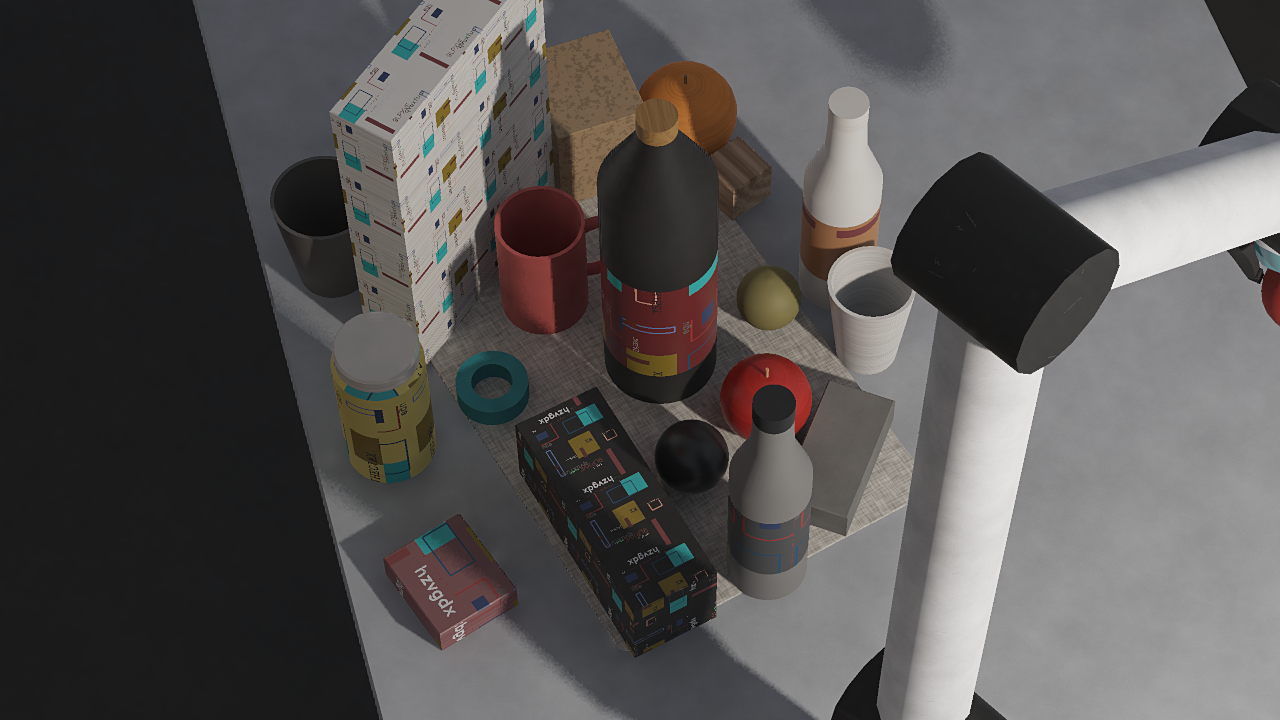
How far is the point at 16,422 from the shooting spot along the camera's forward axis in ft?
9.95

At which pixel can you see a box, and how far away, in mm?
(450,581), 2201 mm

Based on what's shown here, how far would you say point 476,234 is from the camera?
229.7 centimetres

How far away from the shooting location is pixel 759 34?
250.8 cm

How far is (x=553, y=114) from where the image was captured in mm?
2346

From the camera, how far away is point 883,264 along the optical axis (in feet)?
7.50

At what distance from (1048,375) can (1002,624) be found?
224 millimetres

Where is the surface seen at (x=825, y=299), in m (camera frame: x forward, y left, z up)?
(2.346, -0.146, 0.048)

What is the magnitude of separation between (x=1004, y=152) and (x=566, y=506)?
1.701 ft

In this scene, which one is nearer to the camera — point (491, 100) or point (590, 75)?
point (491, 100)

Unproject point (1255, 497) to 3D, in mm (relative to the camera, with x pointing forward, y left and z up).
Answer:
(2260, -468, -105)

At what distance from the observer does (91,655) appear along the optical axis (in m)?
2.89

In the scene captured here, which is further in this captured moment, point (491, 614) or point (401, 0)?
point (401, 0)

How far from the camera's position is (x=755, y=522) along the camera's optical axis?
6.958 feet

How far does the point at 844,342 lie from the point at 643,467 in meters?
0.20

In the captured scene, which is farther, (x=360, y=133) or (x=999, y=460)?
(x=360, y=133)

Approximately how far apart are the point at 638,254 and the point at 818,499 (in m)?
0.24

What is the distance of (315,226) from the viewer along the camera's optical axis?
2377mm
